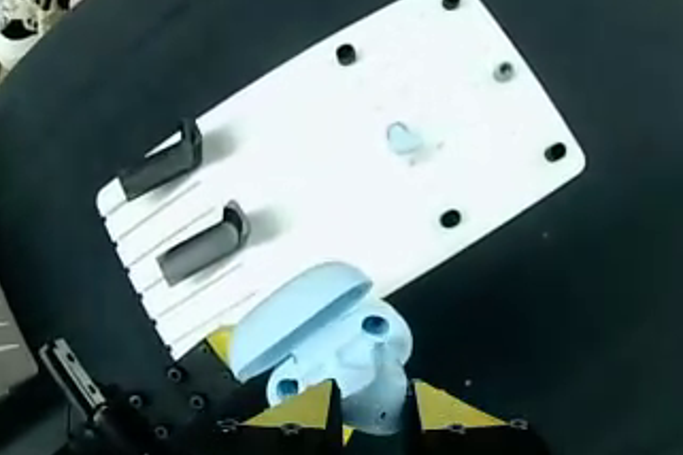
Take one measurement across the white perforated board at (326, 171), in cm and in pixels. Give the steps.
Actual span ≈ 15.6 cm
Edge pixels: (267, 75), (397, 285)
Apparent span = sqrt((397 - 267)^2 + (285 - 75)^2) = 247 px
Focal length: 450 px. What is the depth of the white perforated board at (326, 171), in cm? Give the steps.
Depth = focal length * actual span / apparent span = 450 * 15.6 / 247 = 28.4 cm
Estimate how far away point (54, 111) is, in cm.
28.8
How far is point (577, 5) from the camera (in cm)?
28.0
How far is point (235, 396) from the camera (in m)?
0.14
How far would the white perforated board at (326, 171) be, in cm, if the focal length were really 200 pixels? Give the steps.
Depth = focal length * actual span / apparent span = 200 * 15.6 / 247 = 12.6 cm
